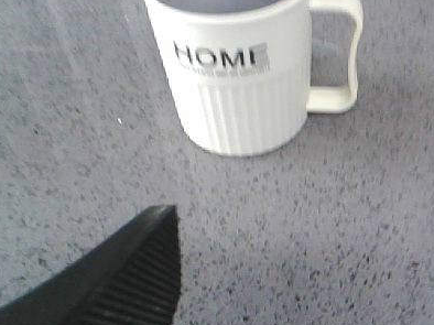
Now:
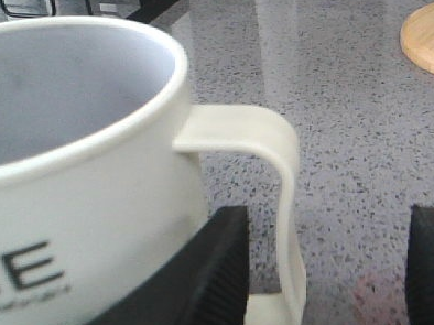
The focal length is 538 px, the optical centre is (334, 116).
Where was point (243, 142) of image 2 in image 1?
moved
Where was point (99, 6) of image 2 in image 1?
out of view
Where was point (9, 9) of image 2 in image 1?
out of view
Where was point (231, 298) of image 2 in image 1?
on the gripper
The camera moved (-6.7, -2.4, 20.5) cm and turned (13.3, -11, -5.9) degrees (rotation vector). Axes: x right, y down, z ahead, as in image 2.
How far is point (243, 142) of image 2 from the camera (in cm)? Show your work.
In image 1: it moved, so can't triangulate
Depth ≈ 12.2 cm
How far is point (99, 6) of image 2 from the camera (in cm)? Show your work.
In image 1: out of view, so can't triangulate
Depth ≈ 42.1 cm
